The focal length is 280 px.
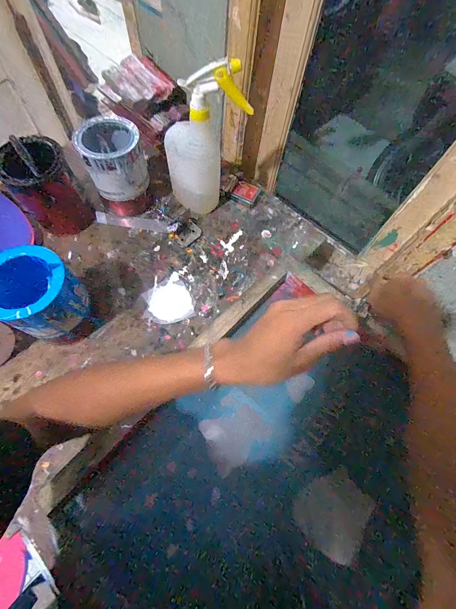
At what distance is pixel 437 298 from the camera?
1.690 feet

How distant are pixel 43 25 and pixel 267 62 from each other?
137.6 centimetres

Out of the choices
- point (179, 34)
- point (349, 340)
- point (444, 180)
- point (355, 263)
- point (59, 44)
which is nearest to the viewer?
point (349, 340)

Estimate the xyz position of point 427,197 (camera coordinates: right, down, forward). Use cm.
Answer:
(35.0, -18.8, 48.6)

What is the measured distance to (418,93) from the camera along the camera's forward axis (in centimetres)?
61.1

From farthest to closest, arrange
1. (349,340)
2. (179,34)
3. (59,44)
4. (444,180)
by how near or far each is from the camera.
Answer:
(59,44) > (179,34) > (444,180) > (349,340)

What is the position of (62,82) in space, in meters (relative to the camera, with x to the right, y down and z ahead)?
(-0.772, -1.034, 1.292)

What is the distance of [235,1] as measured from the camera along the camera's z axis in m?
0.426

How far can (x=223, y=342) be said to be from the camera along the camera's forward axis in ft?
0.980

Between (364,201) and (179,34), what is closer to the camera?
(179,34)

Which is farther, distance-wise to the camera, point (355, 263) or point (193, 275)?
point (355, 263)

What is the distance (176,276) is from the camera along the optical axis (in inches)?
21.34

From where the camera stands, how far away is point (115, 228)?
58.2 centimetres

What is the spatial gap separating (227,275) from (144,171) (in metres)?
0.267

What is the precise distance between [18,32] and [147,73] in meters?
0.910

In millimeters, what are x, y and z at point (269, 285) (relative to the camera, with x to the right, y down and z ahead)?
(76, -34, 499)

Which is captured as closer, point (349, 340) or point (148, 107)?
point (349, 340)

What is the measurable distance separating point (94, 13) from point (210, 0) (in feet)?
7.645

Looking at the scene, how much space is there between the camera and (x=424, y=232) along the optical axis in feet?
1.524

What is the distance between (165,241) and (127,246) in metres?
0.080

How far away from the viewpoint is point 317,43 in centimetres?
59.0

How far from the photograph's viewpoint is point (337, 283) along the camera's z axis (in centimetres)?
74.1

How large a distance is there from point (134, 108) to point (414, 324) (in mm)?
736
